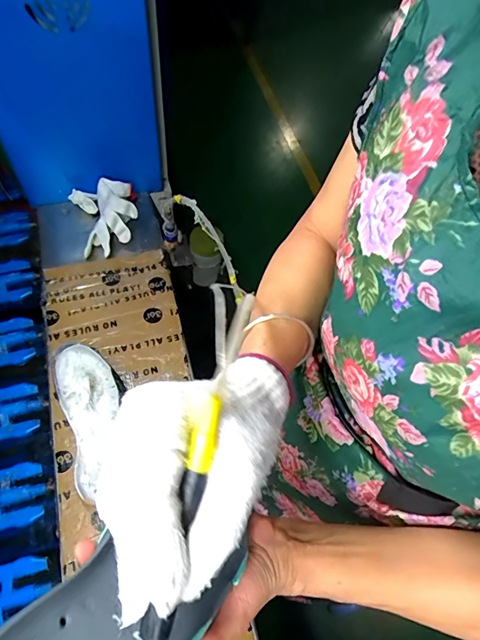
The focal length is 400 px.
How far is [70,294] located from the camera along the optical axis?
0.744 m

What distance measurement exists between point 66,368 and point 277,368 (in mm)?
467

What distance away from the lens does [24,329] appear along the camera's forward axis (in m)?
0.738

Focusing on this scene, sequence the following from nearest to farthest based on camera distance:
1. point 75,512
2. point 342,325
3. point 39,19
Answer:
point 342,325 < point 75,512 < point 39,19

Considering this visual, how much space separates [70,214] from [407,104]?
82.2cm

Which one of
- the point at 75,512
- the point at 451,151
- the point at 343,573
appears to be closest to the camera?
the point at 451,151

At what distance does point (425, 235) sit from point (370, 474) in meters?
0.221

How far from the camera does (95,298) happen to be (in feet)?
2.444

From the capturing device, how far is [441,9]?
0.603ft

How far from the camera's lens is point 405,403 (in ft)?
0.721

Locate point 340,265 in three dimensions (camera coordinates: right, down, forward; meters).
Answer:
(0.060, -0.031, 0.252)

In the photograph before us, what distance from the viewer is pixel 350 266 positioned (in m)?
0.237

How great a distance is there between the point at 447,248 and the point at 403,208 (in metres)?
0.030

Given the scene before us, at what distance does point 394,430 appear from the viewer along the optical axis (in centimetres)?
23.5

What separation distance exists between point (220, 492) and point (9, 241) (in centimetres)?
86.9

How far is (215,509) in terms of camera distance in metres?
0.184

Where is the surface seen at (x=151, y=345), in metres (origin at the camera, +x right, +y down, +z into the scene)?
(-0.157, 0.047, 0.702)

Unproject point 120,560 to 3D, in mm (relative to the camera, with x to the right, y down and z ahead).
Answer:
(-58, 118, 183)

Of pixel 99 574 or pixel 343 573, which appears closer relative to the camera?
pixel 99 574

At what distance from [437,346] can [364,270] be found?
0.055 m

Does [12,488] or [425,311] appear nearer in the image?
[425,311]

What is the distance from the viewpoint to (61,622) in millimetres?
196

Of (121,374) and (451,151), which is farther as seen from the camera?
(121,374)
